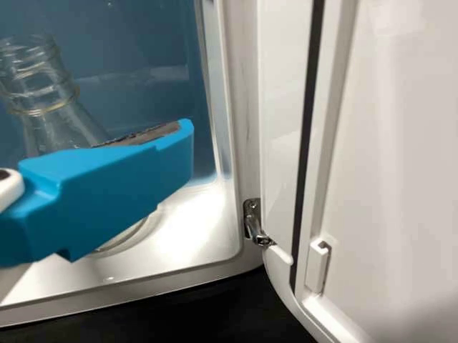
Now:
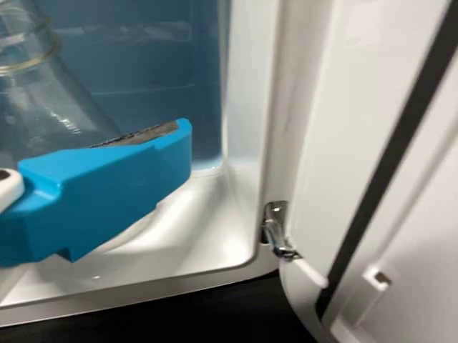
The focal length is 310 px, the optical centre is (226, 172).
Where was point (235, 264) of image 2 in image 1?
[226, 258]
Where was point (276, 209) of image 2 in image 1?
[253, 206]
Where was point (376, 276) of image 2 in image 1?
[319, 245]
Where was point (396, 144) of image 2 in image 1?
[303, 138]
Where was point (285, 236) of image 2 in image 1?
[261, 228]
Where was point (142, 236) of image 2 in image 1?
[149, 240]
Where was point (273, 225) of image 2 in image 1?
[251, 220]
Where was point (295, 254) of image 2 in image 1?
[269, 241]
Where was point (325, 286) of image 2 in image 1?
[292, 262]
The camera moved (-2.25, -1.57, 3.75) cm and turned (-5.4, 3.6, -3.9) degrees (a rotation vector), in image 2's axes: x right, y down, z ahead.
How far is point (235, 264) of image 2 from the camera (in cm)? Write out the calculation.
In image 1: (226, 258)
Lens distortion: small
Without the rotation = (226, 258) rotated by (5.4, -3.6, 3.9) degrees = (202, 227)
Shift in y = 227 − 264 = -37 px
Pixels from centre = 227 − 172 = 55 px
Depth = (focal length × move down − pixels from centre × move ahead) / shift = (310 × (-1.57) − 55 × 3.75) / (-37) = (-486.7 − 206.25) / (-37) = -692.95 / (-37) = 18.7 cm
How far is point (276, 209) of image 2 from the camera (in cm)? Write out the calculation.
In image 1: (253, 206)
Lens distortion: small
Without the rotation = (253, 206) rotated by (5.4, -3.6, 3.9) degrees = (232, 178)
Shift in x = 232 − 276 = -44 px
Pixels from centre = 232 − 226 = 6 px
Depth = (focal length × move right − pixels from centre × move ahead) / shift = (310 × (-2.25) − 6 × 3.75) / (-44) = (-697.5 − 22.5) / (-44) = -720 / (-44) = 16.4 cm
